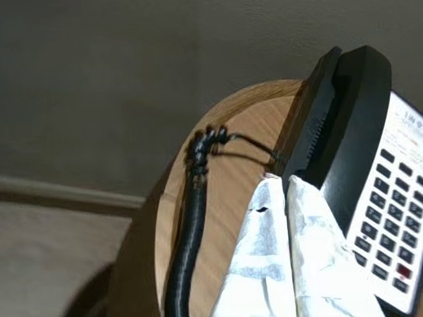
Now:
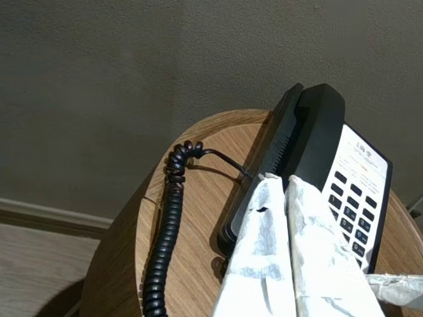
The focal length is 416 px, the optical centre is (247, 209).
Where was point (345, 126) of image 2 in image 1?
[392, 95]
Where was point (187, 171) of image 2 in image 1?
[211, 160]
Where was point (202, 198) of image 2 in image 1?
[229, 189]
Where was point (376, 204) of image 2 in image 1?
out of view
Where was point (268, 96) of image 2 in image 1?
[302, 61]
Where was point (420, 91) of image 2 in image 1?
out of view
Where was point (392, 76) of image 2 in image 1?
out of view
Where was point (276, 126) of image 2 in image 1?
[311, 99]
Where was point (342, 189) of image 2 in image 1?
[390, 169]
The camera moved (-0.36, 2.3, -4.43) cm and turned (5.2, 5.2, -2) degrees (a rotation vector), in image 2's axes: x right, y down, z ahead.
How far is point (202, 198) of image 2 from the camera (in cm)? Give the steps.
Match in image 1: (229, 189)
Lens distortion: small
Without the rotation = (229, 189) rotated by (-5.2, -5.2, 2) degrees = (191, 226)
Parallax in y = 226 - 198 = 28 px
Pixels from centre = 226 - 209 = 17 px
Depth = (focal length × move down - pixels from centre × move ahead) / parallax = (416 × 2.3 - 17 × (-4.43)) / 28 = (956.8 - (-75.31)) / 28 = 1032.11 / 28 = 36.9 cm
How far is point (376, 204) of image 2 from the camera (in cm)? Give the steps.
Match in image 1: out of view, so can't triangulate
Depth by eye ≈ 43.9 cm
